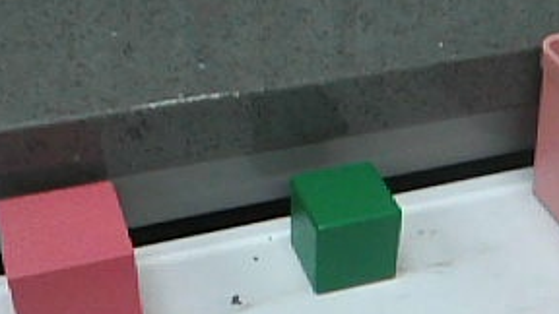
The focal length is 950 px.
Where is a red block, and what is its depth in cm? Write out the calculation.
Location: (68, 252)
Opposite edges: (8, 284), (133, 255)
Size in the image = sqrt((133 - 8)^2 + (284 - 255)^2) = 128 px
Actual size ≈ 5.8 cm
Distance from the camera = focal length * actual size / size in the image = 950 * 5.8 / 128 = 43.0 cm
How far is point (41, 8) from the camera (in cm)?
57.2
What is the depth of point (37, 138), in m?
0.484
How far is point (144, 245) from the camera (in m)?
0.561
